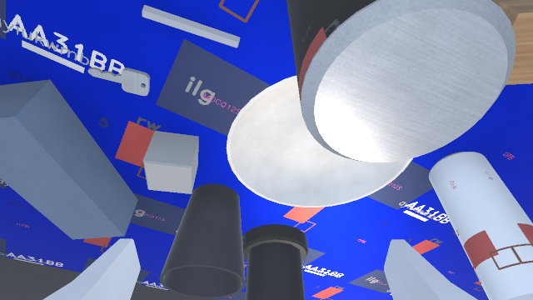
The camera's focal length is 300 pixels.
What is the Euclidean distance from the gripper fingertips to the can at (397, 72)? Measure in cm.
8.6
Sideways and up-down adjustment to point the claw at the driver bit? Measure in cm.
left 4.7; up 8.0
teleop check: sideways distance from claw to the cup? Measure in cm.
left 4.9
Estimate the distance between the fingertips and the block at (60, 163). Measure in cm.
19.5
